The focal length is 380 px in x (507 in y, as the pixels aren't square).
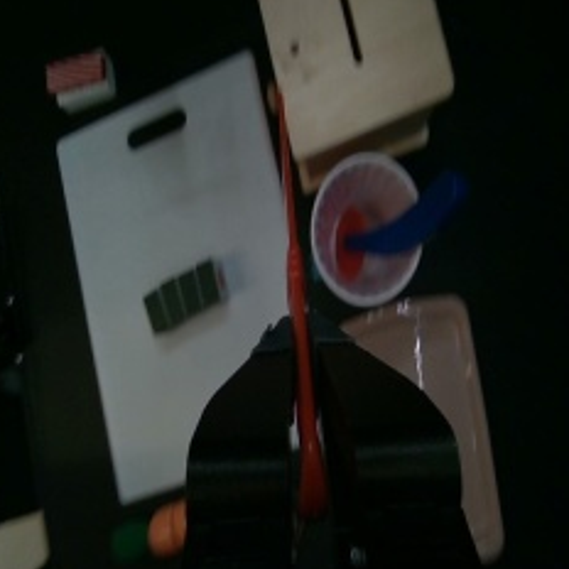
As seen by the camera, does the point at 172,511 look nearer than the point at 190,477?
No

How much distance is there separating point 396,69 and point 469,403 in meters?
0.278

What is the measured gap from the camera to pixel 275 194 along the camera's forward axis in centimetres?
46.6

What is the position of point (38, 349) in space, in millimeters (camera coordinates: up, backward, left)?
(-65, -504, 328)

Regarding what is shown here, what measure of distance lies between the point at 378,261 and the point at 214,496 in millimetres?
352

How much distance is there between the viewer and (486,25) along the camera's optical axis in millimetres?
443

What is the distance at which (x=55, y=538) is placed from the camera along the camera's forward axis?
1.609 feet

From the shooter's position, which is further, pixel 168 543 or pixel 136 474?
pixel 136 474

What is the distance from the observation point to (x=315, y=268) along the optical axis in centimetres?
45.7

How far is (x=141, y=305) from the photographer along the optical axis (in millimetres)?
485

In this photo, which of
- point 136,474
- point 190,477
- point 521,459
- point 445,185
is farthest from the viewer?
point 136,474

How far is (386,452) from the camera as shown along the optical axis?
0.072 metres

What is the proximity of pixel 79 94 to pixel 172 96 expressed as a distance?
12.1 cm

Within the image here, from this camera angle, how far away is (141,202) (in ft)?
1.609

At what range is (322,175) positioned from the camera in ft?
1.467

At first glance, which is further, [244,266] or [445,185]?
[244,266]

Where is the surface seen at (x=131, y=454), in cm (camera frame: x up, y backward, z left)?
(-16.2, -48.0, 19.4)

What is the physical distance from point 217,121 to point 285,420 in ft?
1.454

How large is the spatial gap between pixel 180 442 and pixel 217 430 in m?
0.428

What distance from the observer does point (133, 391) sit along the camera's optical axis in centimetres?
48.3

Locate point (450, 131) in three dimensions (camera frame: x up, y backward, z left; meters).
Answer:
(0.133, -0.444, -0.192)

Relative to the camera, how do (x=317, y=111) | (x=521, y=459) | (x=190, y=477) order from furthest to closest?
(x=521, y=459), (x=317, y=111), (x=190, y=477)

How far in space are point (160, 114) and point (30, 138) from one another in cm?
18.9
